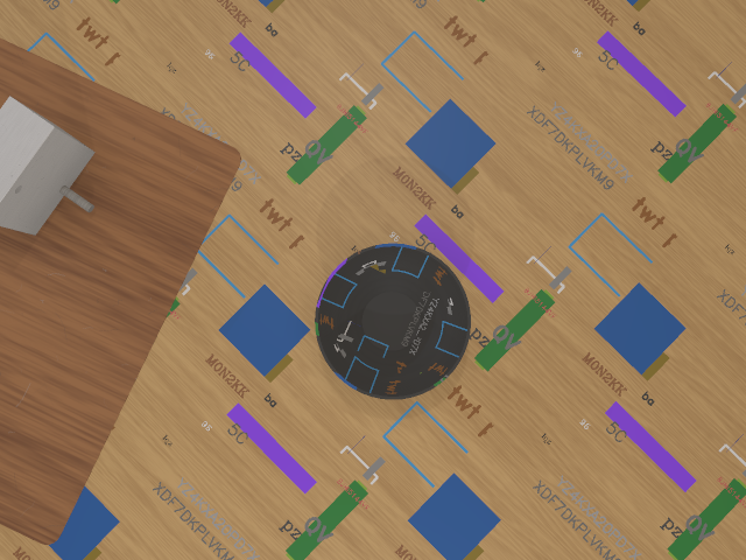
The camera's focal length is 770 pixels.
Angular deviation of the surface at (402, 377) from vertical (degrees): 38
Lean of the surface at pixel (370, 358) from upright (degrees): 43
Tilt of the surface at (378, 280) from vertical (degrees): 43
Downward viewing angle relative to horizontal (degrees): 87
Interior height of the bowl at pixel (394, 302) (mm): 40
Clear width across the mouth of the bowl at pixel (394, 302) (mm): 105
